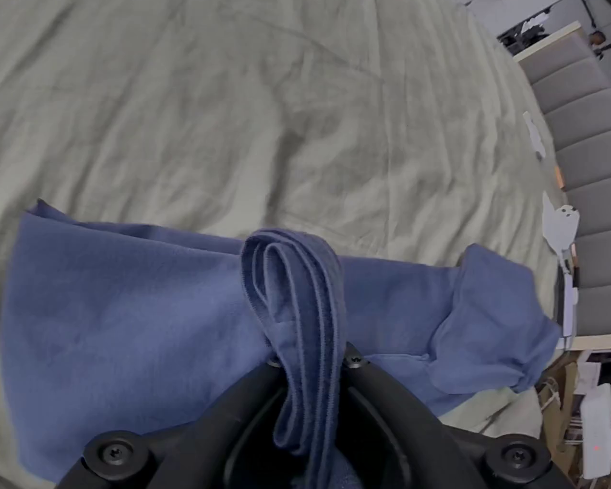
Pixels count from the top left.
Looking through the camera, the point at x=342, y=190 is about 191 millimetres away.
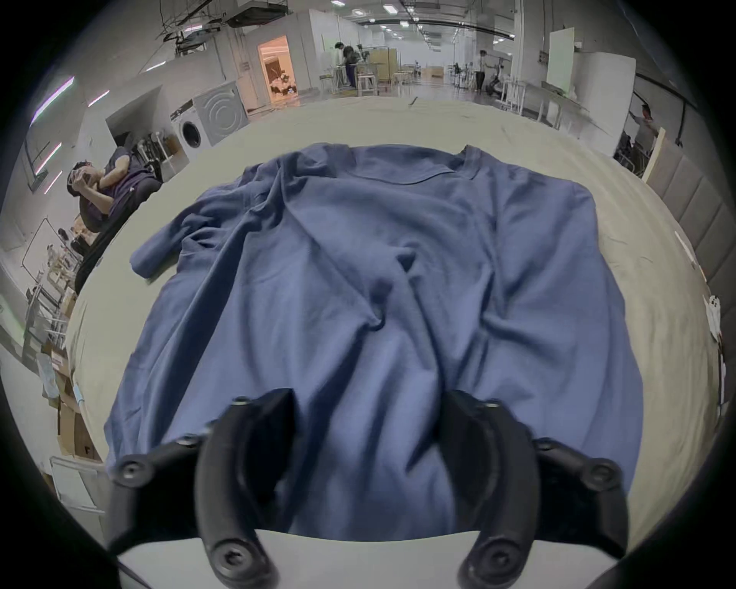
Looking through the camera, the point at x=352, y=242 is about 185 millimetres away.
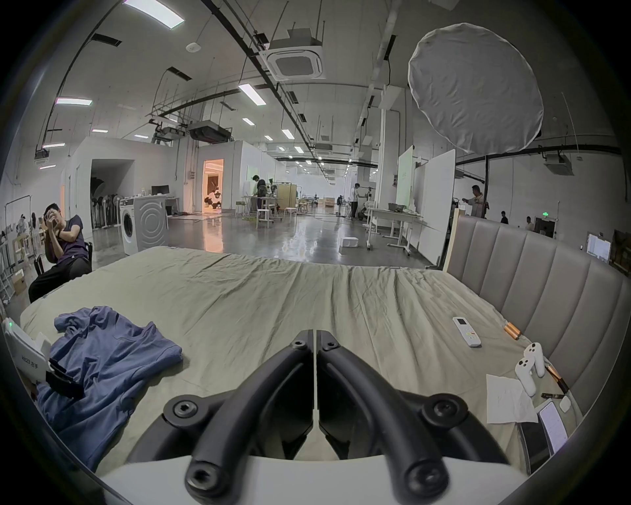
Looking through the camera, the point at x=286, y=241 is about 3444 millimetres away.
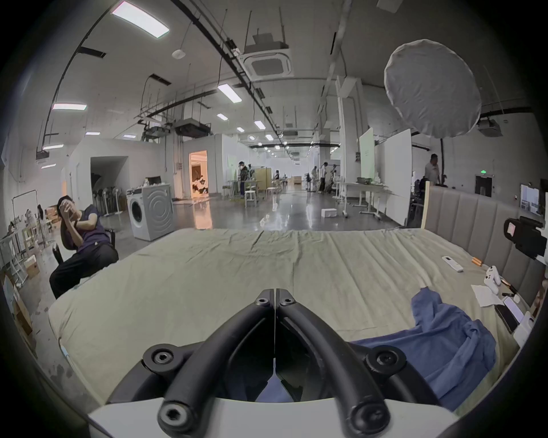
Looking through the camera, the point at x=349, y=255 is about 701 millimetres away.
